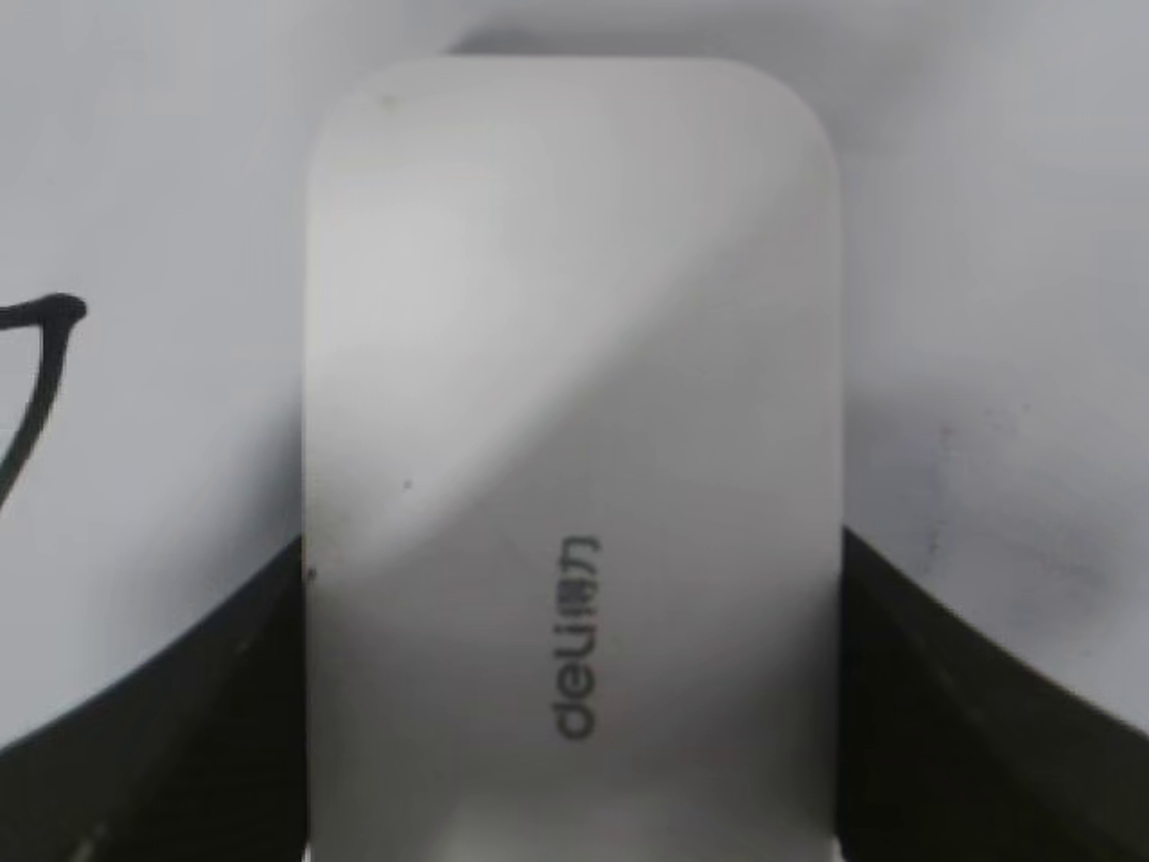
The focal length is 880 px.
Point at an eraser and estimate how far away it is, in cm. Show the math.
Position in the image: (570, 469)
Edge pixels: (304, 459), (841, 459)
Apparent size = 841 - 304 = 537 px
Real size ≈ 6.1 cm
Depth = focal length * real size / apparent size = 880 * 6.1 / 537 = 10.0 cm
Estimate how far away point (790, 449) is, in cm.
9.9
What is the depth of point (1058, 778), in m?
0.065
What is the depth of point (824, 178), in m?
0.100
